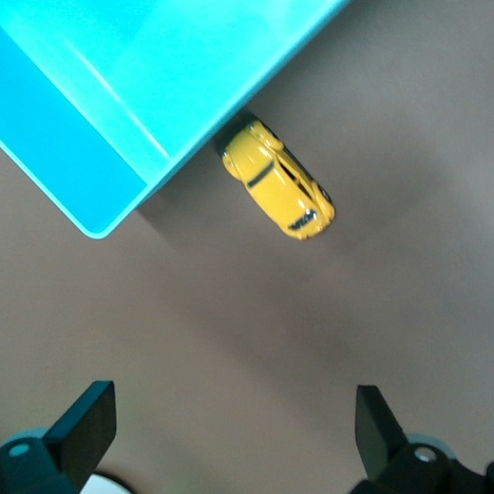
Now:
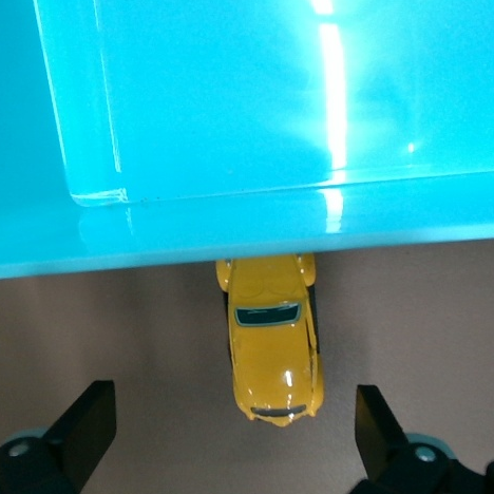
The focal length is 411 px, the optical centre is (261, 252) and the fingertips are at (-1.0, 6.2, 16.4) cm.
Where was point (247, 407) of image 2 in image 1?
[286, 228]
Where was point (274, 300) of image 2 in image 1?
[261, 166]
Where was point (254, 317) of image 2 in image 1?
[255, 180]
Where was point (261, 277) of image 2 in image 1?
[247, 159]
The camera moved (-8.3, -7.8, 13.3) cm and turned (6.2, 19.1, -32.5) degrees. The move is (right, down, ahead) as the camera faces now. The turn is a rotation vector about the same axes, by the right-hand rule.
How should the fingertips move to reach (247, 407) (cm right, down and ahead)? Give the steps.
Same point in image 1: (286, 228)
Lens distortion: small
Corrected for the turn = (286, 228) rotated by (-6.2, -19.1, 32.5) degrees = (150, 249)
Disparity in y = 249 − 407 = -158 px
Pixels from centre = 249 − 252 = -3 px
Depth = (focal length × move down − pixels from centre × move ahead) / disparity = (411 × (-7.8) − (-3) × 13.3) / (-158) = (-3205.8 − (-39.9)) / (-158) = -3165.9 / (-158) = 20.0 cm
Right of the camera = (x − centre x) × depth / focal length = (247 − 261) × 20.0 / 411 = -0.7 cm
Down from the camera = (y − centre y) × depth / focal length = (407 − 252) × 20.0 / 411 = 7.5 cm
Offset = (right, down, depth) − fingertips = (-0.7, 7.5, 20.0) − (-1.0, 6.2, 16.4) = (0.3, 1.3, 3.6) cm
Is that point where the fingertips would close? no
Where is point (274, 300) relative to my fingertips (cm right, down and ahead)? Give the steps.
Same point in image 1: (261, 166)
Lens distortion: small
Corrected for the turn = (261, 166) rotated by (-6.2, -19.1, 32.5) degrees = (164, 182)
Disparity in y = 182 − 300 = -118 px
Pixels from centre = 182 − 252 = -70 px
Depth = (focal length × move down − pixels from centre × move ahead) / disparity = (411 × (-7.8) − (-70) × 13.3) / (-118) = (-3205.8 − (-931)) / (-118) = -2274.8 / (-118) = 19.3 cm
Right of the camera = (x − centre x) × depth / focal length = (274 − 261) × 19.3 / 411 = 0.6 cm
Down from the camera = (y − centre y) × depth / focal length = (300 − 252) × 19.3 / 411 = 2.3 cm
Offset = (right, down, depth) − fingertips = (0.6, 2.3, 19.3) − (-1.0, 6.2, 16.4) = (1.6, -3.9, 2.9) cm
Is that point where the fingertips would close? no
